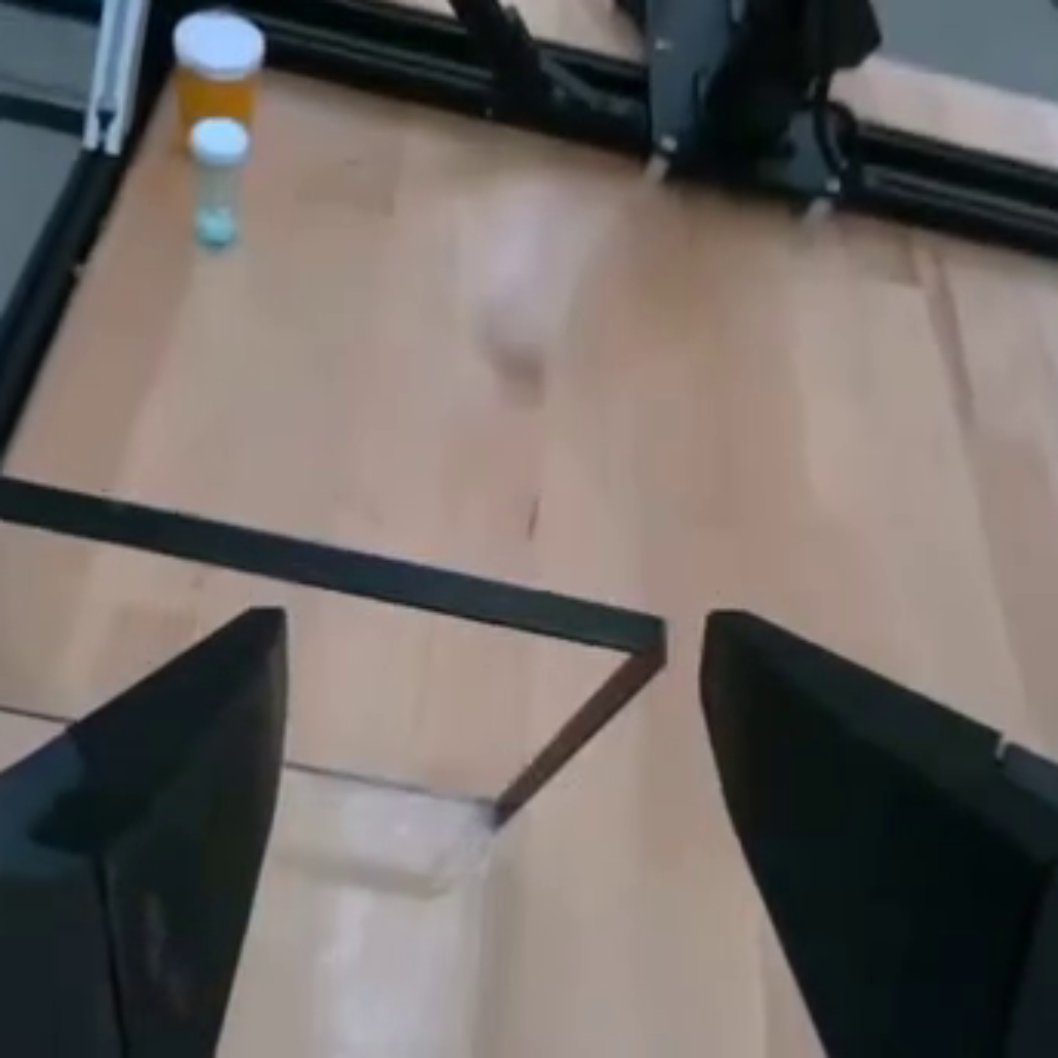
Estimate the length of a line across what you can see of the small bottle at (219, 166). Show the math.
Physical size ≈ 6.7 cm
Edges: (219, 118), (219, 247)
Apparent size = 247 - 118 = 129 px
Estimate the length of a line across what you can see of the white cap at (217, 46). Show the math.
Physical size ≈ 4.3 cm
Edges: (176, 46), (262, 46)
Apparent size = 262 - 176 = 86 px
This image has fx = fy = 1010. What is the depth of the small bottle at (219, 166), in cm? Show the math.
Depth = focal length × physical size / apparent size = 1010 × 6.7 / 129 = 52.5 cm
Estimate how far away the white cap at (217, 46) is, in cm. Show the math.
Depth = focal length × physical size / apparent size = 1010 × 4.3 / 86 = 50.5 cm
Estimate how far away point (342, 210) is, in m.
0.56
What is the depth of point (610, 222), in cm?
59.2
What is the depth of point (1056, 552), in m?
0.51
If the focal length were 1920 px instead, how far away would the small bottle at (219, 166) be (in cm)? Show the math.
Depth = focal length × physical size / apparent size = 1920 × 6.7 / 129 = 99.7 cm
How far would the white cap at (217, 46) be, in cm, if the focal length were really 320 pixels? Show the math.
Depth = focal length × physical size / apparent size = 320 × 4.3 / 86 = 16.0 cm
